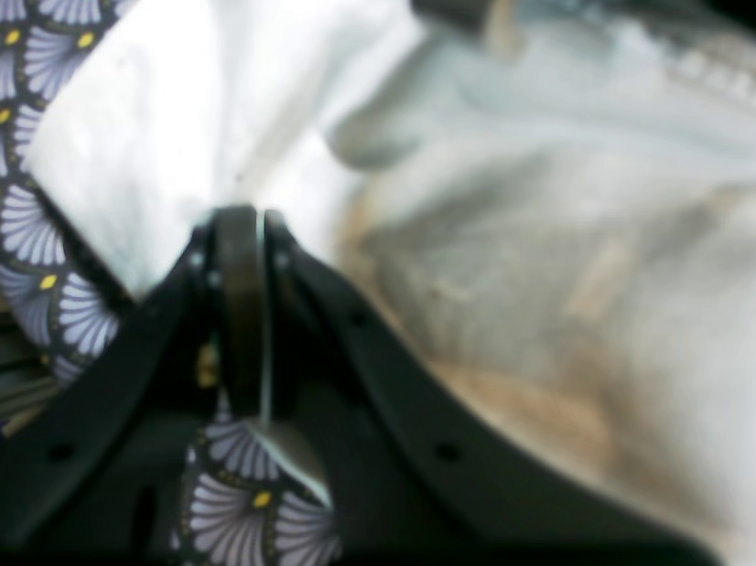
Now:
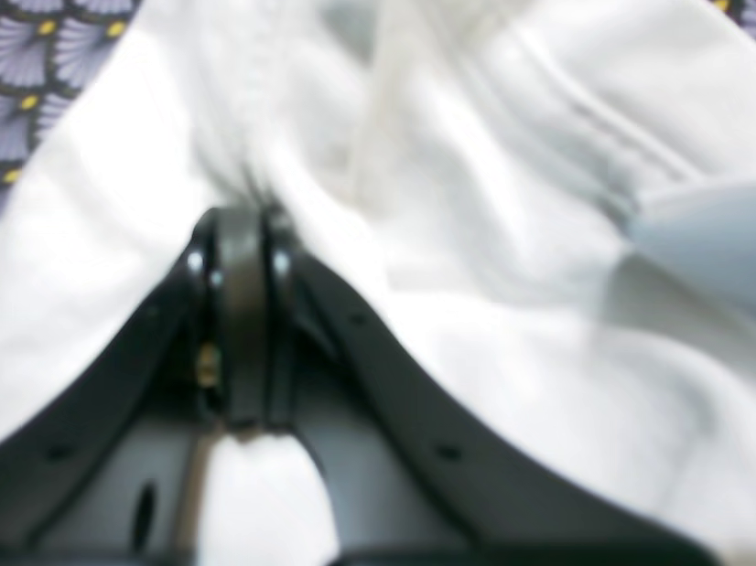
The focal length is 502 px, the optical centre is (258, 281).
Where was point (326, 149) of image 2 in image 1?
out of view
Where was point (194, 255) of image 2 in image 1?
on the gripper
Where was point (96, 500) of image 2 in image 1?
on the gripper
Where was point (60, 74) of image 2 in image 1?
out of view
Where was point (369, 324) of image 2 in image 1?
on the gripper
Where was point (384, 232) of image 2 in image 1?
out of view
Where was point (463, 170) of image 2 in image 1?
out of view
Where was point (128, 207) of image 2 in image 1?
out of view
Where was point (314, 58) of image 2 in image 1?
out of view
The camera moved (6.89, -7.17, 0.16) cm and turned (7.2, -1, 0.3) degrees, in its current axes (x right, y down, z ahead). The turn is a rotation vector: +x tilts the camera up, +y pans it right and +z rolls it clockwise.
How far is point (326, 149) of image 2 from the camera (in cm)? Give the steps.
Match in image 1: out of view, so can't triangulate
Estimated depth ~ 14.1 cm
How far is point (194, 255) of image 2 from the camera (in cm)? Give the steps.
Match in image 1: it moves with the camera, so can't triangulate
Estimated depth ~ 10.3 cm
